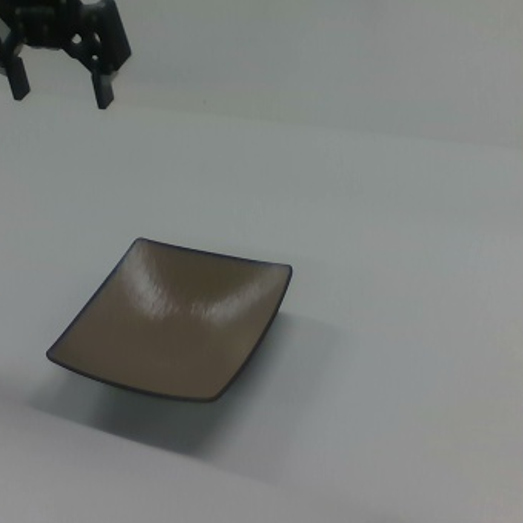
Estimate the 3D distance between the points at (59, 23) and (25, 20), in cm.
3.3
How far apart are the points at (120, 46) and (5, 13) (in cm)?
10.8
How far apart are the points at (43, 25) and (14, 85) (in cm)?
9.2
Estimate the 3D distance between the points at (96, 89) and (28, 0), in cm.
10.7
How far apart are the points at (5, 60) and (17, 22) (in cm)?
5.6
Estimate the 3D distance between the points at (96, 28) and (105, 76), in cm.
5.2
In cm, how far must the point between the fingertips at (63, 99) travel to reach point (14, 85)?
4.8
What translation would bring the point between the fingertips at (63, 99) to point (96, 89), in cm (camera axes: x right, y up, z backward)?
3.4, 0.6, 3.8
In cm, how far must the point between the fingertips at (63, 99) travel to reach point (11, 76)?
5.3
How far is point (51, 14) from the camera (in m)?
0.82
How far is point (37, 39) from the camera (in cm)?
83.9
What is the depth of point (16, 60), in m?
0.88
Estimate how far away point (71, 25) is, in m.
0.81
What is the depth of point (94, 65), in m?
0.83
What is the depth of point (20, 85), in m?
0.89
